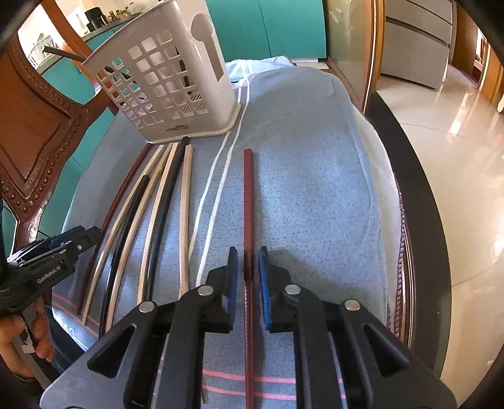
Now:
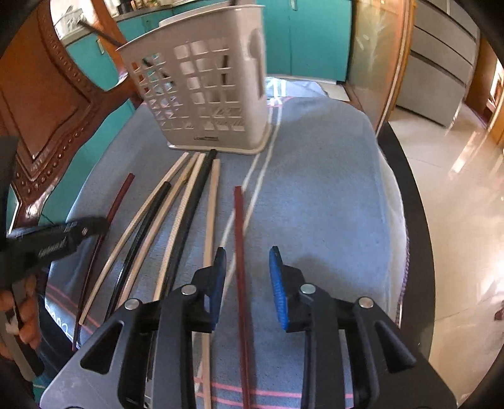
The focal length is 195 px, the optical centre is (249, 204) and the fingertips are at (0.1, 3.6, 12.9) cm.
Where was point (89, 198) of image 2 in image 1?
[80, 208]
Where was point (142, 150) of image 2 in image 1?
[124, 152]
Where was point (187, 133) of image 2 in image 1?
[159, 126]
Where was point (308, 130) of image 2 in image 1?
[275, 99]
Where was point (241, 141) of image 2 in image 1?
[209, 123]
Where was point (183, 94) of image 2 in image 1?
[146, 90]
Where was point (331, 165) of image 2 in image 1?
[301, 128]
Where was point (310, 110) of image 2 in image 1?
[276, 81]
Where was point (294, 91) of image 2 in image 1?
[261, 67]
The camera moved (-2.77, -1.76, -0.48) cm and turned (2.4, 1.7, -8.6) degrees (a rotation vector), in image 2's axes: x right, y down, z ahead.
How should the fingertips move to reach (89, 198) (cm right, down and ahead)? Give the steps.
Same point in image 1: (80, 208)
Lens distortion: too large to triangulate
Depth by eye ~ 19.4 cm
Right of the camera ~ -21.3 cm
Down from the camera ~ -0.7 cm
From the fingertips = (right, down, depth) - fingertips = (-21.3, -0.7, 19.4) - (0.1, 3.6, 12.9) = (-21.4, -4.3, 6.5) cm
Between the fingers? no
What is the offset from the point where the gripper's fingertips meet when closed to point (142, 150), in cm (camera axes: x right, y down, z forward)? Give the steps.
Same point in image 1: (124, 152)
Lens distortion: too large to triangulate
Depth by eye ~ 24.8 cm
Right of the camera ~ -15.7 cm
Down from the camera ~ -8.0 cm
From the fingertips = (right, down, depth) - fingertips = (-15.7, -8.0, 24.8) - (0.1, 3.6, 12.9) = (-15.8, -11.6, 11.9) cm
Between the fingers? no
